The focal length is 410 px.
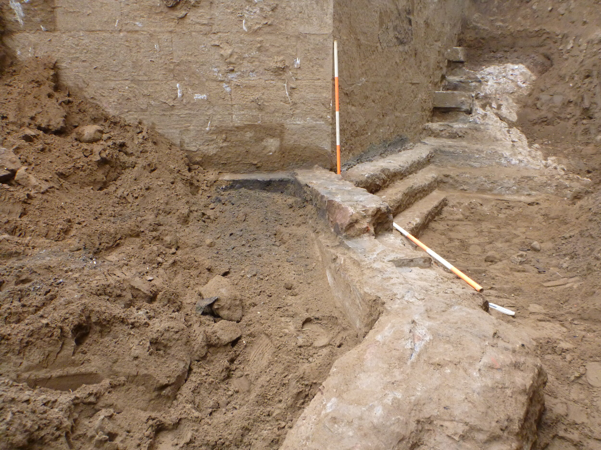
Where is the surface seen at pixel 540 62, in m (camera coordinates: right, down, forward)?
(3.24, -2.20, 5.50)

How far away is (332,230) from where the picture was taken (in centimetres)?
259

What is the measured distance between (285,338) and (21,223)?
1.42 meters

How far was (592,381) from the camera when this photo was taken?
200 cm

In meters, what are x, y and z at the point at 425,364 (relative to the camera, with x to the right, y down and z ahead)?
(0.44, 0.49, 1.43)

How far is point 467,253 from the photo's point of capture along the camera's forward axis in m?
3.59

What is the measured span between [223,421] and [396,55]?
4.19 meters

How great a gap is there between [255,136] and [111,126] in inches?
42.1

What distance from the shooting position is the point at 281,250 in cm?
265

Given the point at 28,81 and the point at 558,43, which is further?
the point at 558,43

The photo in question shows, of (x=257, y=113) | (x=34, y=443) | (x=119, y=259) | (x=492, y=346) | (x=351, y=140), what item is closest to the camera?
(x=34, y=443)

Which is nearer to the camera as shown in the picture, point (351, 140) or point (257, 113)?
point (257, 113)

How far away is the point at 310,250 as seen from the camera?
2662mm

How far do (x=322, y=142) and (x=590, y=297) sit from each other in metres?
2.23

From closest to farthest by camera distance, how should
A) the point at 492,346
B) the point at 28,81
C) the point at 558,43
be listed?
the point at 492,346 < the point at 28,81 < the point at 558,43

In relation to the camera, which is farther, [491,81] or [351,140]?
[491,81]

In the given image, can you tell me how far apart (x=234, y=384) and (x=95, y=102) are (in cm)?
233

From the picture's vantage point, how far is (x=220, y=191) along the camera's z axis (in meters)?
3.15

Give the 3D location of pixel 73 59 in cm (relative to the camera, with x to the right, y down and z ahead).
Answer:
(-159, -116, 287)

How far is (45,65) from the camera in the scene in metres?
2.79

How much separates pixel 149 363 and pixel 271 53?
8.06 feet

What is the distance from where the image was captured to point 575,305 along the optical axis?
2.71 metres

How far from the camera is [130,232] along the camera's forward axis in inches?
92.0
